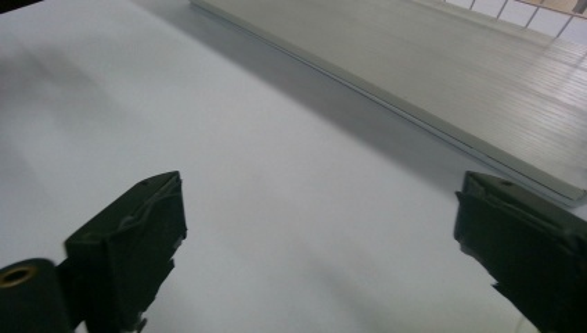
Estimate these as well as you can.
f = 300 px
The picture puts the point at (256, 250) at a depth of 17.5 cm.
The distance from the camera to the point at (316, 169) comes out to 20.5 cm.
From the viewpoint of this photo, the point at (494, 126) is 19.8 cm away.
distance from the point at (256, 250) to the point at (202, 147) is roughly 9.0 cm
In this image, the depth of the point at (247, 70) is roughly 27.2 cm.
The point at (316, 169) lies at a distance from the point at (339, 35) of about 13.8 cm.
Weighing the point at (339, 35) against the point at (202, 147) for camera distance, the nearer is the point at (202, 147).
